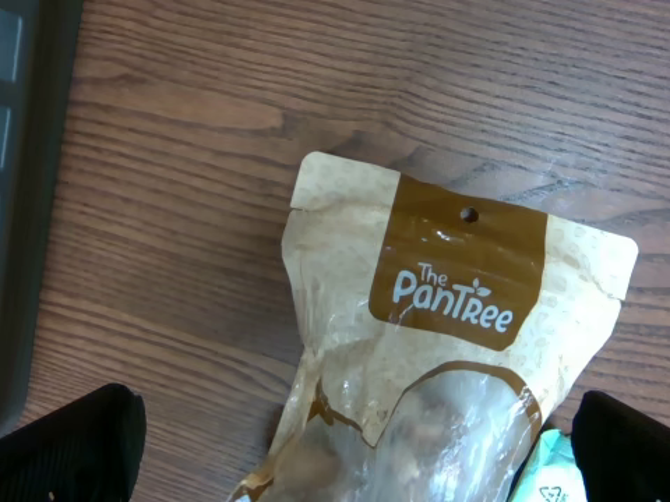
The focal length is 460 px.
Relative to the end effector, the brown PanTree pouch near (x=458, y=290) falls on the right.
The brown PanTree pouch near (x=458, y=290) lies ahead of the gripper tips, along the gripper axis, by 8.6 cm.
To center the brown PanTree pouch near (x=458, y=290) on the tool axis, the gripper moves 4.3 cm right and 2.2 cm down.
